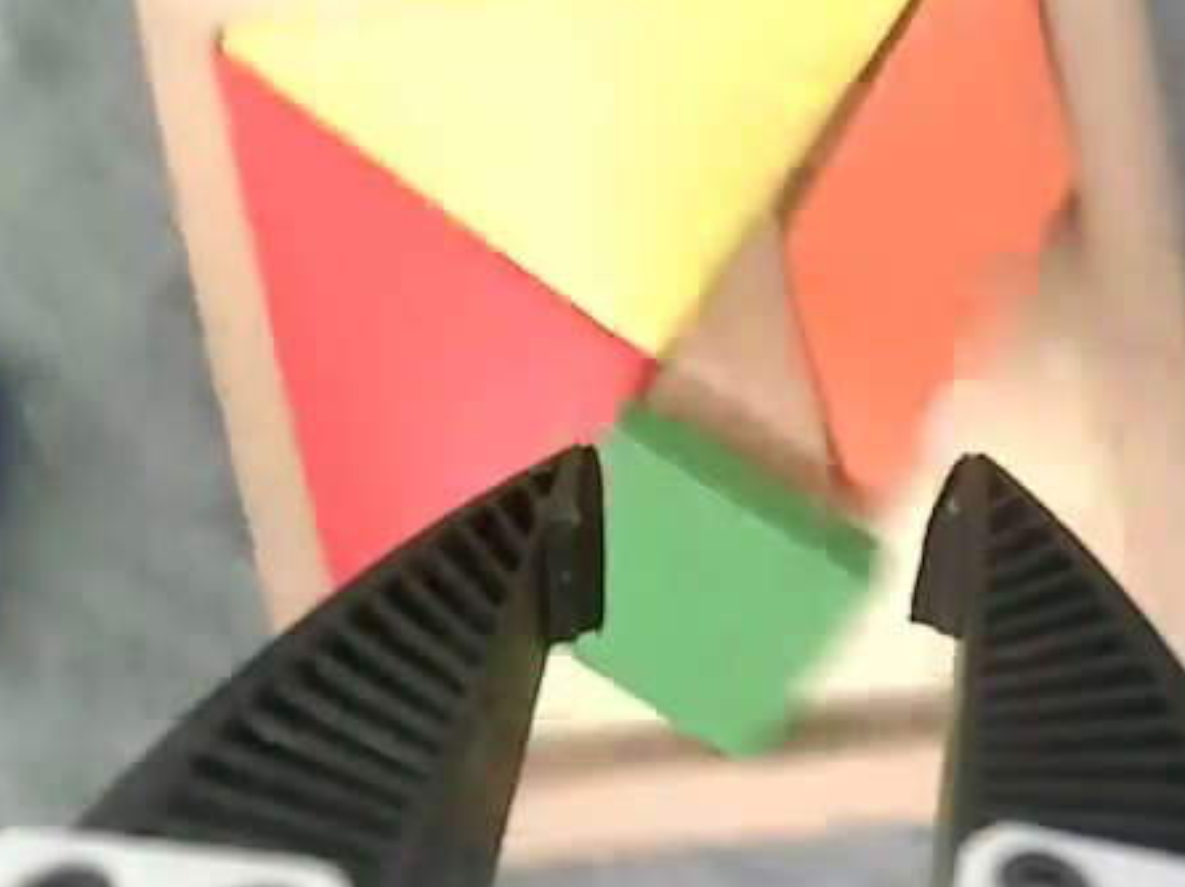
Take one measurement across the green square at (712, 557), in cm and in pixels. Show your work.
Actual size ≈ 3.4 cm
Edge pixels: (630, 694), (762, 475)
Size in pixels = sqrt((762 - 630)^2 + (694 - 475)^2) = 256 px
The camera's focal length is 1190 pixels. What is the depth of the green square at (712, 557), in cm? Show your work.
Distance from the camera = focal length * actual size / size in pixels = 1190 * 3.4 / 256 = 15.8 cm
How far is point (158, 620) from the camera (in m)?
0.174
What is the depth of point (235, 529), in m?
0.171
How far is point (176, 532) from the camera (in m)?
0.172
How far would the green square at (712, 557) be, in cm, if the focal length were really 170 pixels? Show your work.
Distance from the camera = focal length * actual size / size in pixels = 170 * 3.4 / 256 = 2.3 cm
